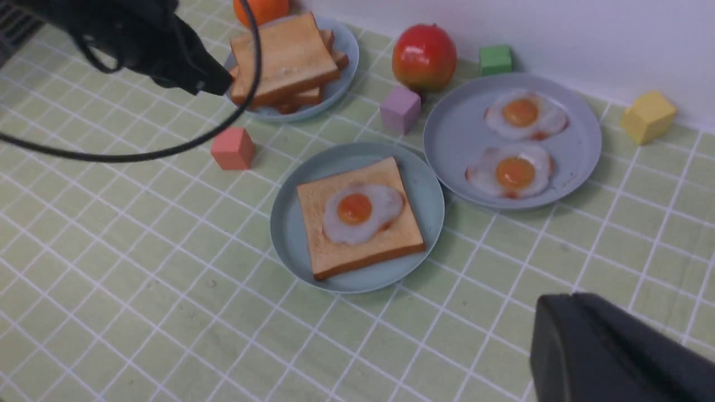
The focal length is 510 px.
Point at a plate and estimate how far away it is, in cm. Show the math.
Location: (348, 157)
Endpoints: (270, 218), (443, 218)
Size in pixels = 443 - 270 = 173 px
Real size ≈ 19.0 cm
Distance = focal length × real size / size in pixels = 510 × 19.0 / 173 = 56.0 cm
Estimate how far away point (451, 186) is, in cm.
54.6
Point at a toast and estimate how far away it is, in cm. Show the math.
Location: (398, 242)
Endpoints: (306, 233), (409, 203)
Size in pixels = √((409 - 306)² + (233 - 203)²) = 107 px
Real size ≈ 11.4 cm
Distance = focal length × real size / size in pixels = 510 × 11.4 / 107 = 54.3 cm
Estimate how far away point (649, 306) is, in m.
0.457
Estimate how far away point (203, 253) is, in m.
0.576
